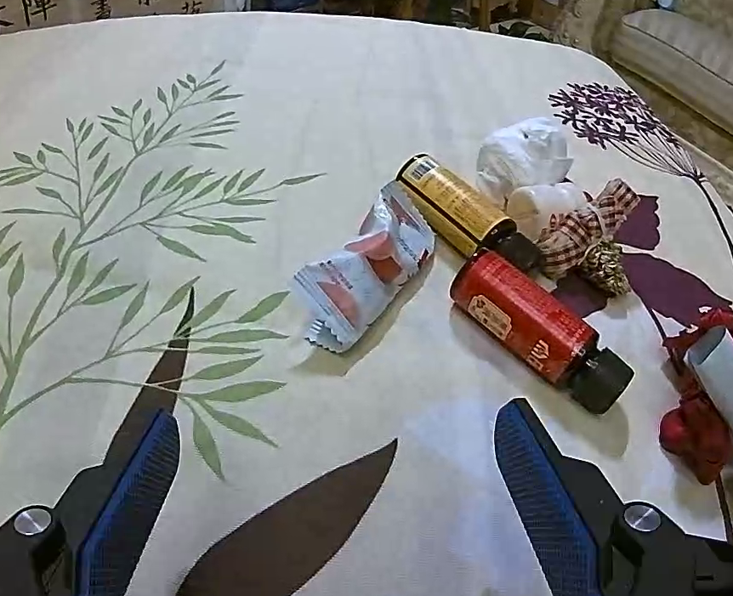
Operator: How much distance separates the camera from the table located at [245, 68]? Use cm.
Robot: 31.6 cm.
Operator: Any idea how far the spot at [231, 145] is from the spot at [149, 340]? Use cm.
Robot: 12.4 cm.
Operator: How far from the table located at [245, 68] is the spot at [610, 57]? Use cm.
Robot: 144.8 cm.
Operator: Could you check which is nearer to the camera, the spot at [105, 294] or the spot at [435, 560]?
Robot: The spot at [435, 560].
